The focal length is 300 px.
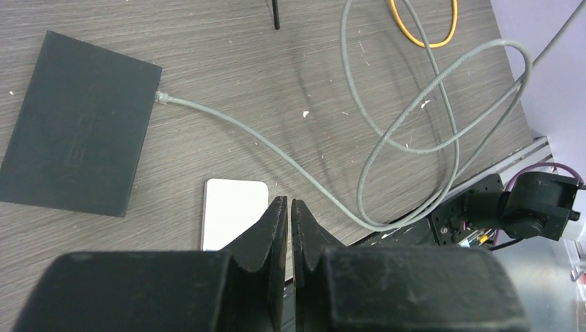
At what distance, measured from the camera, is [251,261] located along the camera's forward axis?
0.233 feet

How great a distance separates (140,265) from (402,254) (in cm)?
3.0

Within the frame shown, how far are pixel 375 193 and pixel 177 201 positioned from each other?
27.4 cm

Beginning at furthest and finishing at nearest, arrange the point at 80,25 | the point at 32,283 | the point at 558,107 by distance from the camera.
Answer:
the point at 558,107
the point at 80,25
the point at 32,283

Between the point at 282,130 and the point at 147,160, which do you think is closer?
the point at 147,160

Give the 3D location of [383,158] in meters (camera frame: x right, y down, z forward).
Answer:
(0.138, -0.015, 0.454)

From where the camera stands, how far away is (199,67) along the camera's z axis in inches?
13.78

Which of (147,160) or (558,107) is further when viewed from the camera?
(558,107)

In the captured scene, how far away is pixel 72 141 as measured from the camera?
270mm

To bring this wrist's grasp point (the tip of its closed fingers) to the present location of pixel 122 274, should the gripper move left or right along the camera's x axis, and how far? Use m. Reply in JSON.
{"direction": "left", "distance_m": 0.016}

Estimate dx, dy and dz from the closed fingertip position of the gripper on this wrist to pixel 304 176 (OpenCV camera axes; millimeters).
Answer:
(17, -8, 222)

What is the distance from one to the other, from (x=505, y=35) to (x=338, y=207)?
563 millimetres

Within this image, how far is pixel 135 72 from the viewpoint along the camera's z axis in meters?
0.30

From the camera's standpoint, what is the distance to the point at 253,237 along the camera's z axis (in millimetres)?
91

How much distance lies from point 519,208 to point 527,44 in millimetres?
410

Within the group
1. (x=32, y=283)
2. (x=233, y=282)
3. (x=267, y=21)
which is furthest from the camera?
(x=267, y=21)

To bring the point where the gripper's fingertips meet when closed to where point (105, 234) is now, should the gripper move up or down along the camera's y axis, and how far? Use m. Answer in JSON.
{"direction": "down", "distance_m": 0.049}

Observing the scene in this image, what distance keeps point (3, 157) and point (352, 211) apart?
1.264 feet

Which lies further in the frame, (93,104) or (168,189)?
(168,189)

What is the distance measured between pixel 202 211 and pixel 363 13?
382 millimetres

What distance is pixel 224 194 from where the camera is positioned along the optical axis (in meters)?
0.33

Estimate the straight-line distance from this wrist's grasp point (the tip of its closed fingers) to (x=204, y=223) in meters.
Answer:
0.19

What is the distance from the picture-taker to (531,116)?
2.125 feet

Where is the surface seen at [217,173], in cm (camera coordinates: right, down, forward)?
(-8.8, 0.6, 34.7)

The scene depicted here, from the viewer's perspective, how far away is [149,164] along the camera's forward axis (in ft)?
1.04

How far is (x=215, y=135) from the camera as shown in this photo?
351 mm

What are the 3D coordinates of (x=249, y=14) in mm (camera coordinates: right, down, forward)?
(-56, -199, 384)
